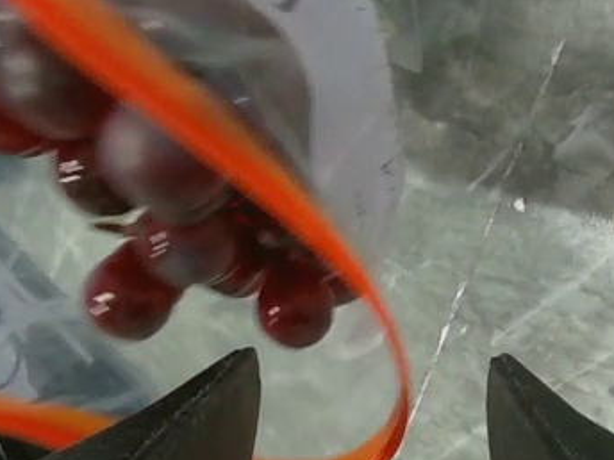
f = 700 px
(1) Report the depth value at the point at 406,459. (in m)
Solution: The camera sees the point at 406,459 at a depth of 0.332 metres.
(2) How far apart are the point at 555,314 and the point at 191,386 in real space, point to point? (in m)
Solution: The Euclidean distance from the point at 555,314 to the point at 191,386 measures 0.178 metres.
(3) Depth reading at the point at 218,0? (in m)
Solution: From the lens, the point at 218,0 is about 0.116 metres away.
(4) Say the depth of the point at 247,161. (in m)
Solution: The point at 247,161 sits 0.108 metres from the camera.
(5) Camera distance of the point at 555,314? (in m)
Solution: The distance between the camera and the point at 555,314 comes out to 0.257 metres.
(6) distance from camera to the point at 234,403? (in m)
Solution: Measured from the camera, the point at 234,403 is 0.131 metres away.
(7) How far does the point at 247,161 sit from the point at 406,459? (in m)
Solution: The 3D distance between the point at 406,459 and the point at 247,161 comes to 0.261 metres.
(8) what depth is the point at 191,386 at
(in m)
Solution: The distance from the camera to the point at 191,386 is 0.121 metres.
